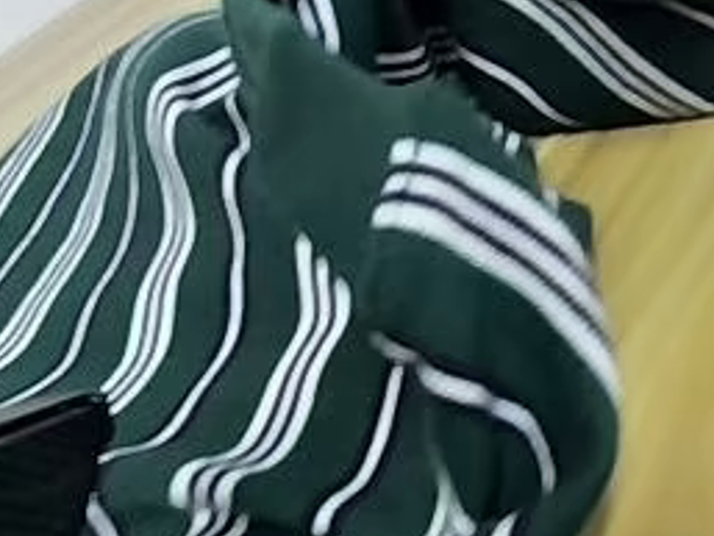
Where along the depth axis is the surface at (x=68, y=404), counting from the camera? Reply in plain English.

3.6 inches from the camera.

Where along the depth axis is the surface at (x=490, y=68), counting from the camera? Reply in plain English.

7.5 inches from the camera.

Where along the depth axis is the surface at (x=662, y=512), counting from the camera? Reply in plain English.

4.4 inches from the camera.

